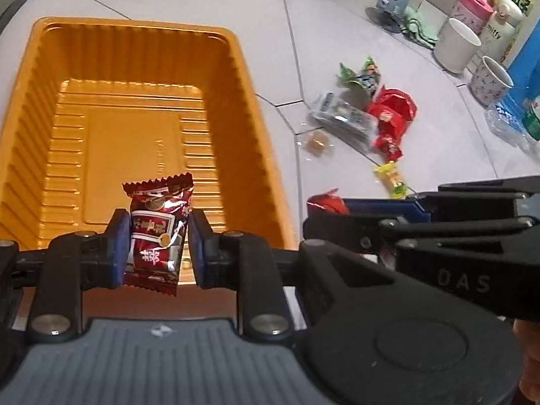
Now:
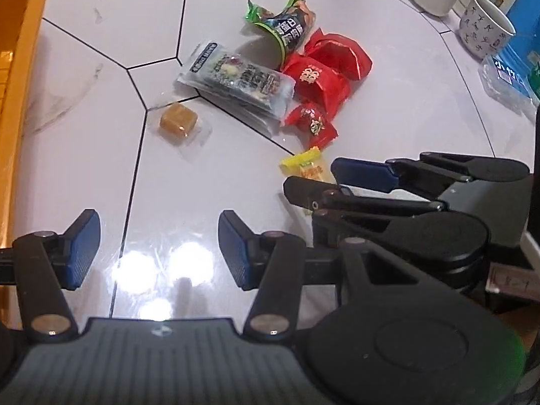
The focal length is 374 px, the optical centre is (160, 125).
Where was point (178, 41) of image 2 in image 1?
[301, 89]
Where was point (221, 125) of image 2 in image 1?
[339, 146]
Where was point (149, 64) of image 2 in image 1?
[289, 104]
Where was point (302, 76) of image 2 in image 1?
[381, 117]
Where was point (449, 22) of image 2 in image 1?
[463, 77]
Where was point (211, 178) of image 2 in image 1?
[339, 178]
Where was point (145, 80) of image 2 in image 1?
[289, 114]
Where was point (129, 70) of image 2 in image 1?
[277, 107]
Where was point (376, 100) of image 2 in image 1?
[420, 134]
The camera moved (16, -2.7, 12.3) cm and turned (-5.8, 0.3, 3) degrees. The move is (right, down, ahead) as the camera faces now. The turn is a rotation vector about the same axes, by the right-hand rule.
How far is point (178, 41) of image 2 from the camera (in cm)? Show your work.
In image 1: (301, 89)
Lens distortion: too large to triangulate
Estimated depth ≈ 32.9 cm
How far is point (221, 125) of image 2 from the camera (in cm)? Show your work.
In image 1: (339, 146)
Lens distortion: too large to triangulate
Estimated depth ≈ 27.8 cm
